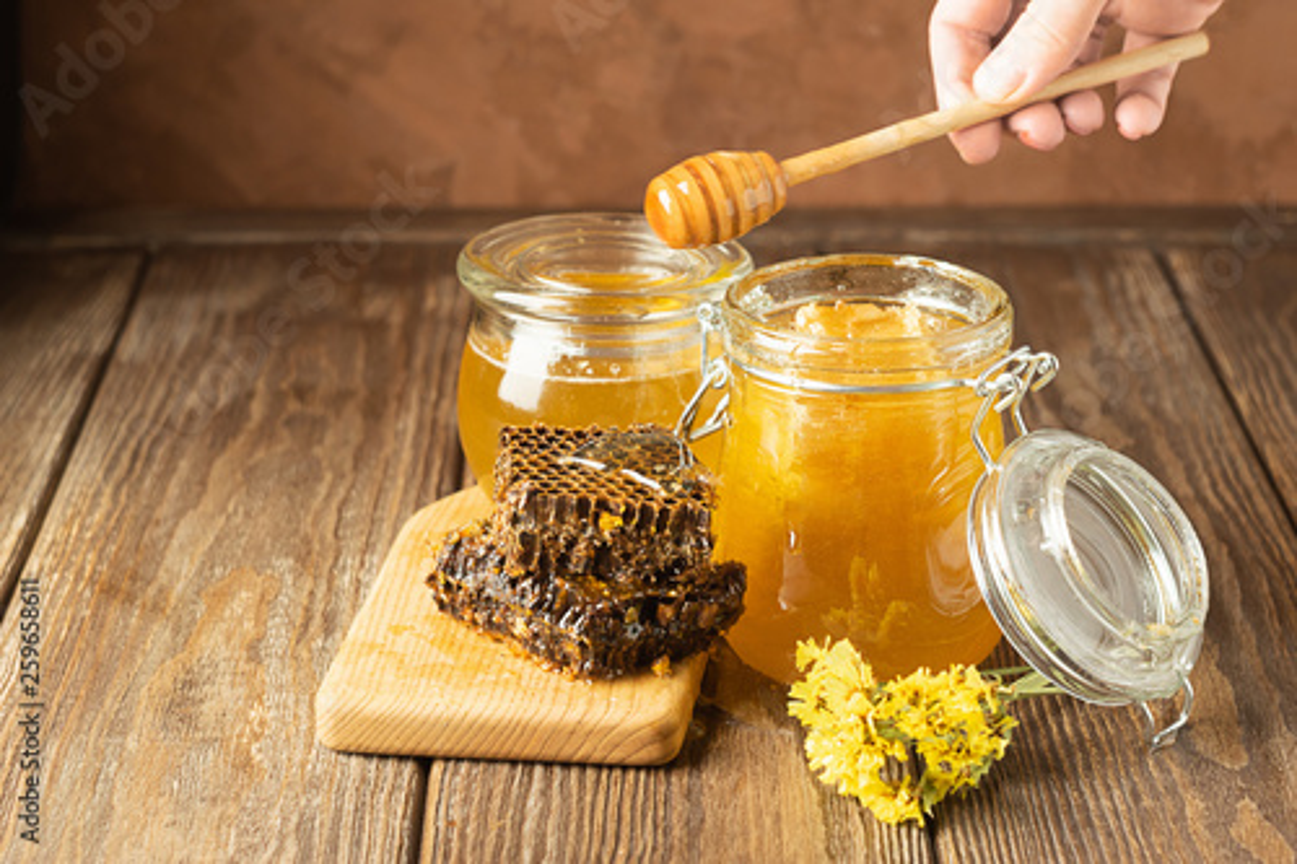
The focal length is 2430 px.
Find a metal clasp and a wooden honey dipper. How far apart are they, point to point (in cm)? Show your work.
Metal clasp: pixel (709, 382), depth ≈ 66.8 cm
Wooden honey dipper: pixel (763, 177), depth ≈ 65.3 cm
Gap across the image ≈ 5.7 cm
Depth gap = 66.8 − 65.3 = 1.5 cm
Total distance = √(gap across the image² + depth gap²) = √(5.7² + 1.5²) = 5.9 cm
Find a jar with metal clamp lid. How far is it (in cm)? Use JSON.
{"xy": [935, 489], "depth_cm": 63.3}
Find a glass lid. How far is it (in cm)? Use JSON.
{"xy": [1090, 569], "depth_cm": 64.1}
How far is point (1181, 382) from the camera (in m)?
0.881
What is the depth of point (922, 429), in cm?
63.0
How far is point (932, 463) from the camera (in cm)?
63.2
